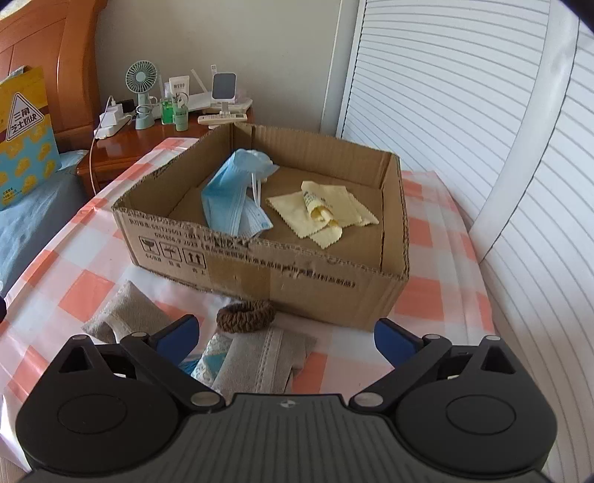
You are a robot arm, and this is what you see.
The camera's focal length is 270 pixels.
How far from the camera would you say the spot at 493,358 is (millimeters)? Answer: 69 mm
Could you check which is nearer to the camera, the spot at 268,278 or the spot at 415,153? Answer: the spot at 268,278
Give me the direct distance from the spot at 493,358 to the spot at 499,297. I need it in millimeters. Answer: 339 mm
